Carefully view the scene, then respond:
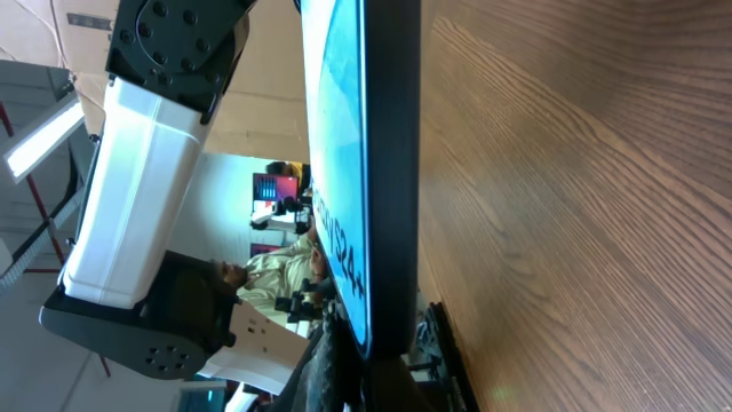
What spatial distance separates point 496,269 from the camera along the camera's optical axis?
1.499 feet

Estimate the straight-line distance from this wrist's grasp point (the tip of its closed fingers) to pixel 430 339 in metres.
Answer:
0.523

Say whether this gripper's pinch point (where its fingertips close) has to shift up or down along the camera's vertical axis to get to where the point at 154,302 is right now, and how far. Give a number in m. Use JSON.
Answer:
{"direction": "down", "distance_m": 0.046}

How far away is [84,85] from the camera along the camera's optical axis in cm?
73.6

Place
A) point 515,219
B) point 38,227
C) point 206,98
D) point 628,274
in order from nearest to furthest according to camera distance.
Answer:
point 206,98, point 628,274, point 515,219, point 38,227

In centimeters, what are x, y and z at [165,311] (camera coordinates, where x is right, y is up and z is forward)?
(-16.2, -8.8, 30.2)

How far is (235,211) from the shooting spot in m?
3.862

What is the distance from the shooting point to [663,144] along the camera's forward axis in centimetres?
26.0

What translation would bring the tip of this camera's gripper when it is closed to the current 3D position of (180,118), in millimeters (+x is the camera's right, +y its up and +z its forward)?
(-106, 85, 119)

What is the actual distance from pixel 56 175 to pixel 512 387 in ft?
14.279

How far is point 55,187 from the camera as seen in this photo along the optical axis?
3481 mm

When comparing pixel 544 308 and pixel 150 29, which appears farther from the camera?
pixel 544 308

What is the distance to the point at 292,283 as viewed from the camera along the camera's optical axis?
223.5 centimetres

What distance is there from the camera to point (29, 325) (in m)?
3.579

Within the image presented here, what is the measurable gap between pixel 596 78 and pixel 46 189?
4.402 metres

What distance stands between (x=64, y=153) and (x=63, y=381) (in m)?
2.204

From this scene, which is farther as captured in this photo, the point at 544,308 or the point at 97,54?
the point at 97,54

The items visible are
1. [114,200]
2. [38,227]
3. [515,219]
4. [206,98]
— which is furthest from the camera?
[38,227]

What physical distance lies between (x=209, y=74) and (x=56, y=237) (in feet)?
14.360

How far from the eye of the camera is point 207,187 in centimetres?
375.4

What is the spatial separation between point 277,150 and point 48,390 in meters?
4.231

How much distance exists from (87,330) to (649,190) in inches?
16.67

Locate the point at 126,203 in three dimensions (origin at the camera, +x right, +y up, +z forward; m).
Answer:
(-0.151, 0.001, 0.236)

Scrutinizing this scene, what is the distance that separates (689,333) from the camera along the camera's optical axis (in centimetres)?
23.6

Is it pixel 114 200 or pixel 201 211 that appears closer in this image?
pixel 114 200

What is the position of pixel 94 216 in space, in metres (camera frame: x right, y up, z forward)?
(-0.173, -0.008, 0.238)

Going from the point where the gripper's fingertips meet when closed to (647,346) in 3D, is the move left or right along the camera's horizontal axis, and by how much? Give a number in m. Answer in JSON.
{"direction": "right", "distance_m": 0.202}
